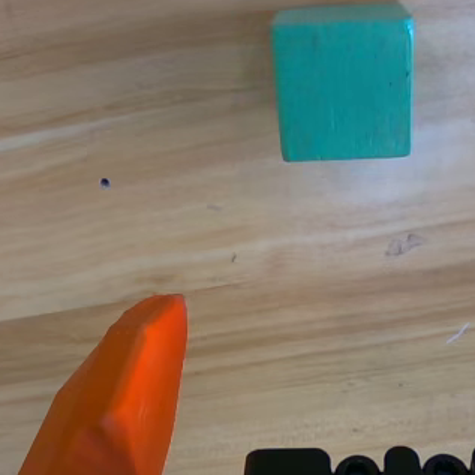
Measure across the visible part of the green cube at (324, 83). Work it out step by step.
Physical size ≈ 3.9 cm
Opposite edges: (278, 86), (411, 79)
Apparent size = sqrt((411 - 278)^2 + (86 - 79)^2) = 133 px
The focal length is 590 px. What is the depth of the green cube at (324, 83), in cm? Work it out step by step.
Distance from the camera = focal length * physical size / apparent size = 590 * 3.9 / 133 = 17.3 cm
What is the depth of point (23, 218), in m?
0.238
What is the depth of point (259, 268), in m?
0.250
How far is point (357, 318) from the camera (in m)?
0.263
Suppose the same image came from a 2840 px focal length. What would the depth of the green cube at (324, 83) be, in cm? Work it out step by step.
Distance from the camera = focal length * physical size / apparent size = 2840 * 3.9 / 133 = 83.3 cm
